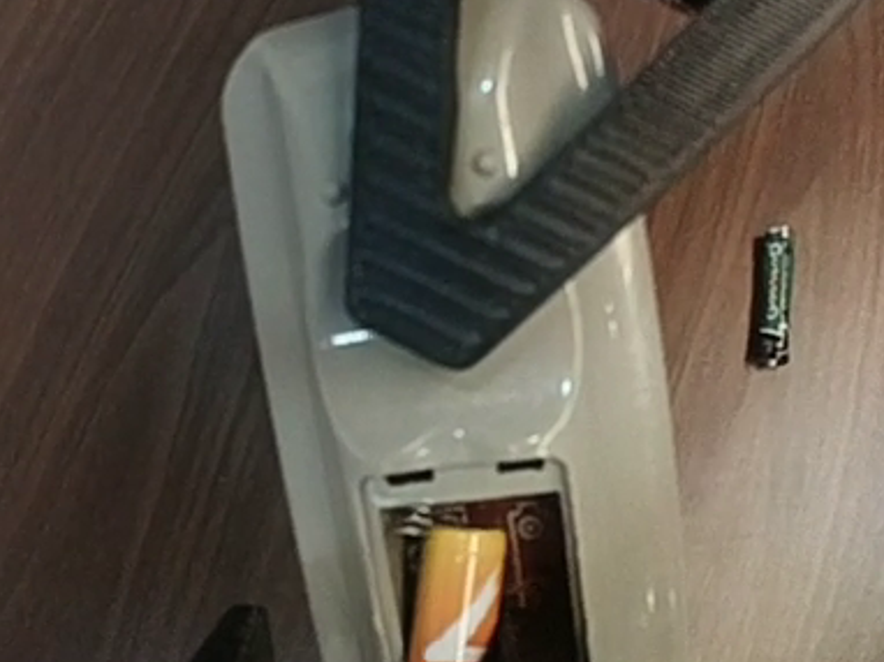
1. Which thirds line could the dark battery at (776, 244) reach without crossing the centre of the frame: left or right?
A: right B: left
A
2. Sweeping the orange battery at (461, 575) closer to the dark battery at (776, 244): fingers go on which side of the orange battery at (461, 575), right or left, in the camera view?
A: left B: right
A
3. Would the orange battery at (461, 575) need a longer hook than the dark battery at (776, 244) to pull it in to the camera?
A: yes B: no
B
